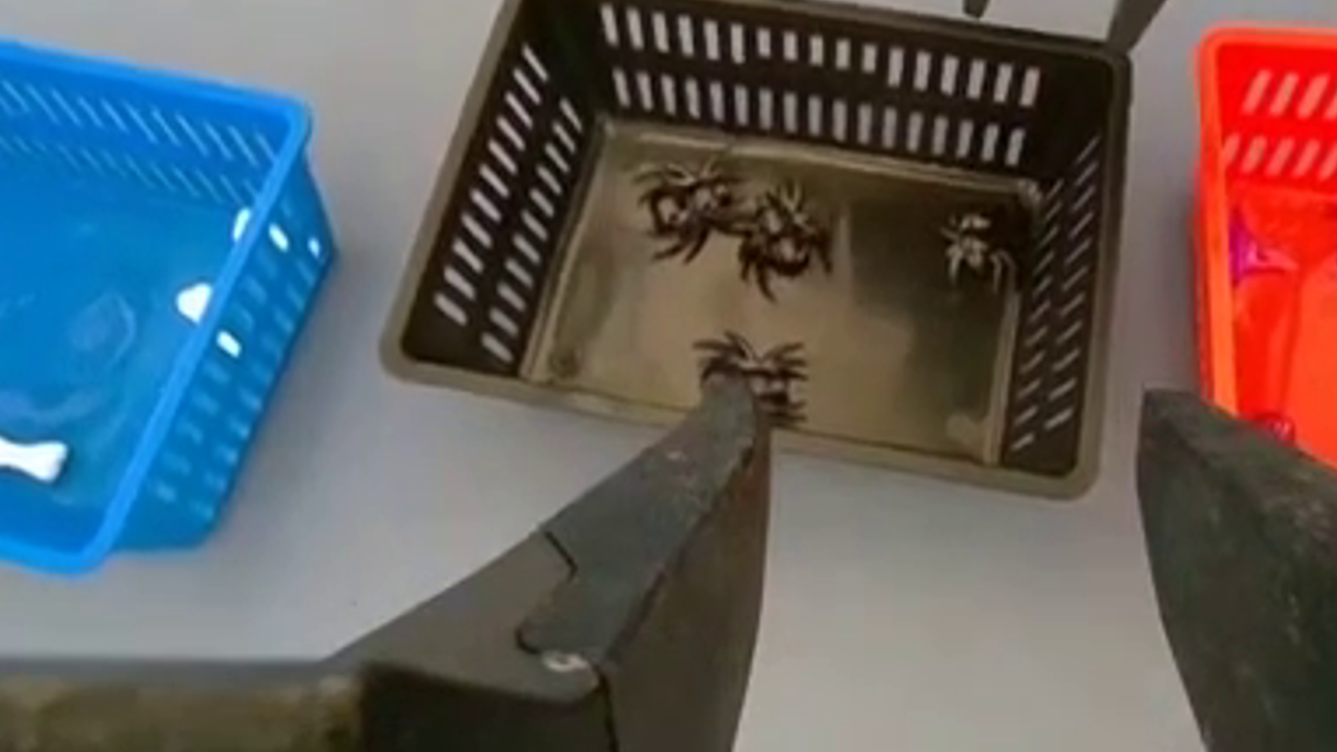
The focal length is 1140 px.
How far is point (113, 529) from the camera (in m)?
0.228
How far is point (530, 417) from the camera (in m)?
0.293
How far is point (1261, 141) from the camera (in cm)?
29.9
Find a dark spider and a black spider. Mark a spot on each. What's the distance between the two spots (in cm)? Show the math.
Dark spider: at (775, 365), depth: about 29.7 cm
Black spider: at (687, 190), depth: about 31.6 cm
Offset across the image: about 5.3 cm
Depth offset = 31.6 - 29.7 = 1.9 cm
Distance = sqrt(offset across the image^2 + depth offset^2) = sqrt(5.3^2 + 1.9^2) = 5.6 cm
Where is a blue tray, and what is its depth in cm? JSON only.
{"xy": [12, 239], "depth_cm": 31.2}
